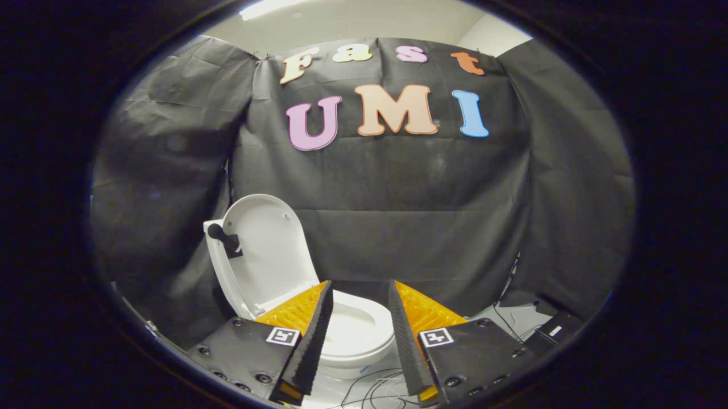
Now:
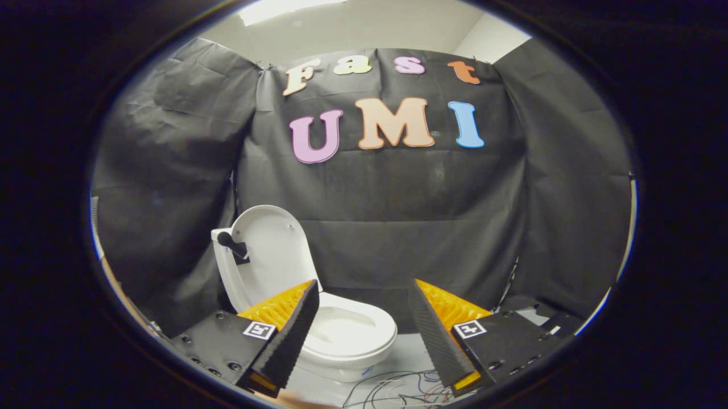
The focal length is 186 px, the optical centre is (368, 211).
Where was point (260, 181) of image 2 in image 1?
[256, 170]
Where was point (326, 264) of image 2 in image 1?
[323, 256]
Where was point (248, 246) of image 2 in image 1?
[240, 238]
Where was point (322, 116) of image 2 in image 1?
[320, 102]
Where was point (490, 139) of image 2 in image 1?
[494, 129]
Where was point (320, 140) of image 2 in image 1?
[318, 127]
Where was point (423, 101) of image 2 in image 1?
[426, 88]
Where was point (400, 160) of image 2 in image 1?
[401, 147]
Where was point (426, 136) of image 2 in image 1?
[429, 123]
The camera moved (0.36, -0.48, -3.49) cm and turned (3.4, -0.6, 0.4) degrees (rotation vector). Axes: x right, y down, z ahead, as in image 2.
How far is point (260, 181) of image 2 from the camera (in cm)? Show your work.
Same point in image 1: (256, 170)
Lens distortion: too large to triangulate
Depth by eye ~ 88.9 cm
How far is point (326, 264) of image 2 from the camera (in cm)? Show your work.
Same point in image 1: (323, 256)
Lens distortion: too large to triangulate
Depth by eye ~ 82.5 cm
